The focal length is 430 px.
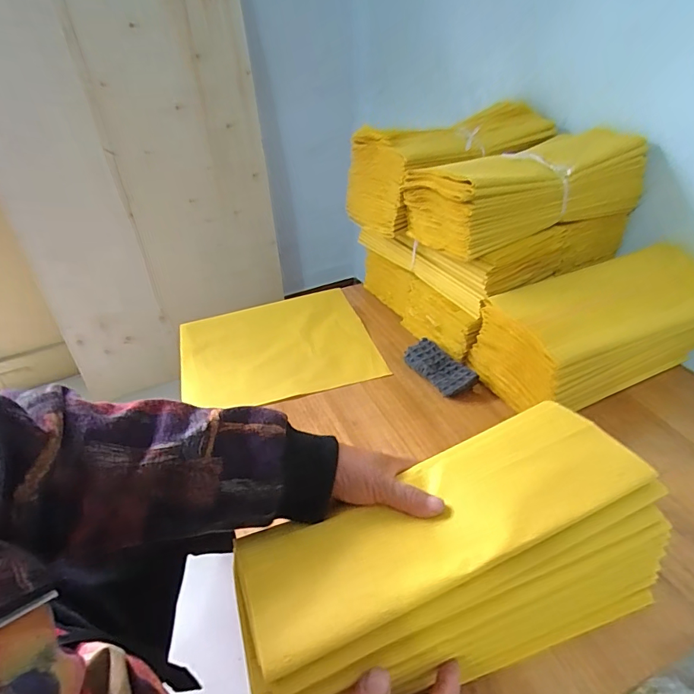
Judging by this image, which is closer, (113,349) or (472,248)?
(472,248)

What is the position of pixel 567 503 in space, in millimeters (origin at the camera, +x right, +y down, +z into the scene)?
(165, 117, 325)

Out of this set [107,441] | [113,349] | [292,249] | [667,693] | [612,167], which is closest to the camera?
[107,441]

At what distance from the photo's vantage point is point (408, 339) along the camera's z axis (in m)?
0.706

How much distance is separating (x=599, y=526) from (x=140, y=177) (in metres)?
1.086

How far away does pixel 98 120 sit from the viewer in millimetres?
914

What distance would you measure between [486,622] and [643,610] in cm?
18.8

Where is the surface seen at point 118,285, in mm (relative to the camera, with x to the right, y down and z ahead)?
(-580, -157, 1089)

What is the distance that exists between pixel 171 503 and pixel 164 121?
3.249 ft

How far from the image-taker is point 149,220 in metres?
1.039

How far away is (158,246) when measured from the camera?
107.5 centimetres

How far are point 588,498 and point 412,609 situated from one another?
0.517ft

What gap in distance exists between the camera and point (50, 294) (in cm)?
104.1

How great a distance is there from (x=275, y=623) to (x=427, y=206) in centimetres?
50.6

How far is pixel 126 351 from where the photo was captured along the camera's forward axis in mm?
1143

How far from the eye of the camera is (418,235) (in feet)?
2.090

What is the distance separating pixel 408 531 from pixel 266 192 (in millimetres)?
1038

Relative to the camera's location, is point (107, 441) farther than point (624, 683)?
No

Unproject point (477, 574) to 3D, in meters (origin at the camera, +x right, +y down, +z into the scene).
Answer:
(0.088, 0.154, 0.294)

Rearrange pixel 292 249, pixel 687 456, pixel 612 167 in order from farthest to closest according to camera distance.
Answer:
pixel 292 249 → pixel 612 167 → pixel 687 456

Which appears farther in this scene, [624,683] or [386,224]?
[386,224]

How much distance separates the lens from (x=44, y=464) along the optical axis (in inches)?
10.40

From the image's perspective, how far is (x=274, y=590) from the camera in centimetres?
29.2
